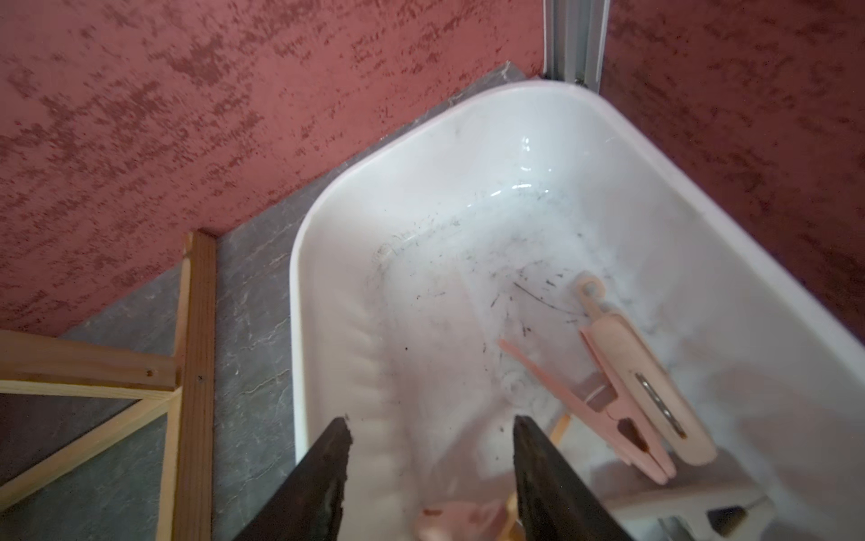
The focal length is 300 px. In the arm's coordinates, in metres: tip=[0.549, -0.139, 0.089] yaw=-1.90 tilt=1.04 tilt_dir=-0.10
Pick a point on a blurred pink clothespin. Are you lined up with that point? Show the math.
Blurred pink clothespin: at (453, 515)
Spot straight below the gripper: (479, 446)
Error right in the image: about -0.012 m
Error up in the image: about -0.025 m
Image right, in the arm's axes = (cos(yaw), sin(yaw)) = (cos(-1.90), sin(-1.90)) = (-0.323, -0.946)
Image up, in the arm's axes = (-sin(yaw), cos(yaw)) = (0.946, -0.323)
Move = error right * image right + error up * image up = -0.012 * (-0.323, -0.946) + (-0.025) * (0.946, -0.323) = (-0.020, 0.019) m
New position = tip + move = (0.549, -0.139) + (-0.020, 0.019) = (0.529, -0.120) m
Length of the move = sqrt((-0.020)^2 + 0.019^2) = 0.028 m
Lined up (within 0.02 m)? 0.028 >= 0.02, so no
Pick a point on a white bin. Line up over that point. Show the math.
White bin: at (300, 262)
Spot straight below the gripper: (479, 446)
Error right in the image: about -0.077 m
Error up in the image: about 0.079 m
Image right, in the arm's axes = (cos(yaw), sin(yaw)) = (cos(-1.90), sin(-1.90)) = (-0.323, -0.946)
Image up, in the arm's axes = (-sin(yaw), cos(yaw)) = (0.946, -0.323)
Move = error right * image right + error up * image up = -0.077 * (-0.323, -0.946) + 0.079 * (0.946, -0.323) = (0.100, 0.047) m
New position = tip + move = (0.549, -0.139) + (0.100, 0.047) = (0.649, -0.092) m
Length of the move = sqrt(0.100^2 + 0.047^2) = 0.110 m
Lined up before the move (within 0.02 m)? 0.110 >= 0.02, so no
